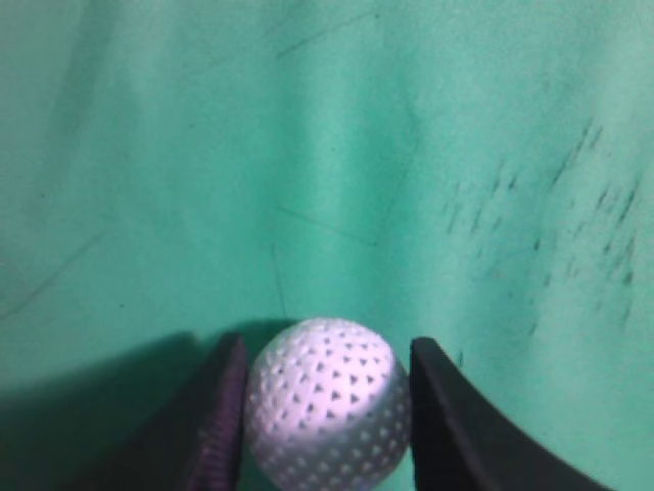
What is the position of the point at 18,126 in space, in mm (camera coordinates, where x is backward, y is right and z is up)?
(-139, -85, 28)

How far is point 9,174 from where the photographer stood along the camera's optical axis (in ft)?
0.461

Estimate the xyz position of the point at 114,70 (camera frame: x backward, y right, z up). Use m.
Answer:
(-0.138, -0.058, 0.043)

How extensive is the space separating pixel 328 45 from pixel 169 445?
10.8 centimetres

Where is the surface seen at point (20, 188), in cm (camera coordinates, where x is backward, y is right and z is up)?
(-14.0, -8.6, 1.1)

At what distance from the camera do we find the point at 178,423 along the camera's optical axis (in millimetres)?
77

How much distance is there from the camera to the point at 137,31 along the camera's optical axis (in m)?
0.137

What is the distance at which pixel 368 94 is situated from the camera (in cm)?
14.0

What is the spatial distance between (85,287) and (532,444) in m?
0.121

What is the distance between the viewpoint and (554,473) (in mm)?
69

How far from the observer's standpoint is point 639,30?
0.138 meters

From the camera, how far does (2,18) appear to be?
13.7 cm

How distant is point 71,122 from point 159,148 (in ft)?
0.082

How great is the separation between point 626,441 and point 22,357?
17.8 centimetres

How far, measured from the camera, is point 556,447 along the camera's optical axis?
0.149 metres

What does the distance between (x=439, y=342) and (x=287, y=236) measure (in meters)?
0.054

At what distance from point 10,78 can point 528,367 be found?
167mm

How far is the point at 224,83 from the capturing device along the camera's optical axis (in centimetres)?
13.9
